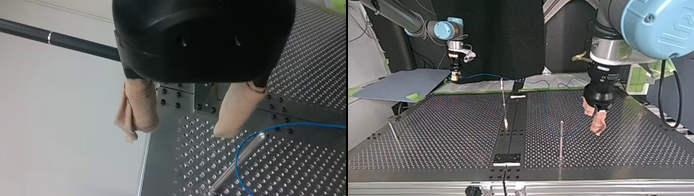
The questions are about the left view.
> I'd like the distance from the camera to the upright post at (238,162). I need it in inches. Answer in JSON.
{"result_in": 12.5}
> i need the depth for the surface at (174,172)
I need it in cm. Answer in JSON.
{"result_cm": 39.2}
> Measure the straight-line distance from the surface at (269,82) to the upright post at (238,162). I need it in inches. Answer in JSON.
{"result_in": 14.2}
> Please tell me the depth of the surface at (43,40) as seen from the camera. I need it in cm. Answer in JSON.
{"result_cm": 55.9}
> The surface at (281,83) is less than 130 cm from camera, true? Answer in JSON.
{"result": true}
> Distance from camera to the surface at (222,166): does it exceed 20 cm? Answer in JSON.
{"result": true}
